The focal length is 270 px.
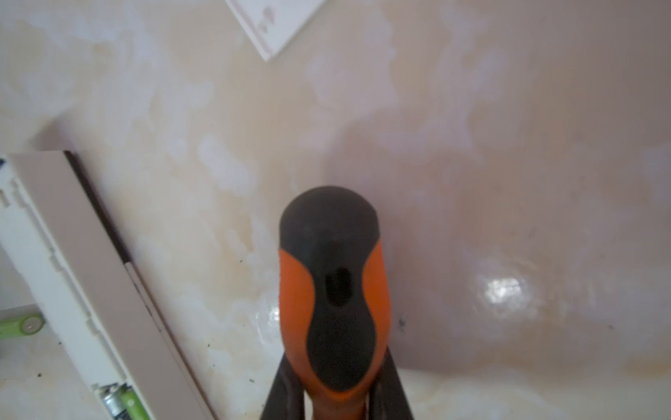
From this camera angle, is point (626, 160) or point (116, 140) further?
point (116, 140)

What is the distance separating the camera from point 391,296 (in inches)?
3.63

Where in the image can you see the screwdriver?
(334, 299)

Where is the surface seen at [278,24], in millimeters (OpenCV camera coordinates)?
(-17, -52, 80)

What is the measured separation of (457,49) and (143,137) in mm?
113

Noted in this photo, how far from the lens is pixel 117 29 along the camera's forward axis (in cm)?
9.5

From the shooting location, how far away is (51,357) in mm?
159

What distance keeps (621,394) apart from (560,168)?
6.7cm

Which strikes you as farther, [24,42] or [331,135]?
[24,42]

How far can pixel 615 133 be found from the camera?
6.6 centimetres

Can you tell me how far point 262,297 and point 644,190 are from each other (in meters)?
0.12

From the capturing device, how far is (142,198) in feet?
0.36

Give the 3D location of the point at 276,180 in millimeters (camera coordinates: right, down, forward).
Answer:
(-21, -10, 93)

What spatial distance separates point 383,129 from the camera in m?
0.08

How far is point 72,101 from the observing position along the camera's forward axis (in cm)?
10.8

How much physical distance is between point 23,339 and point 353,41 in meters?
0.25

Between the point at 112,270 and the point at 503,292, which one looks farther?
the point at 112,270

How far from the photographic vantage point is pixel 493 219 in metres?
0.08
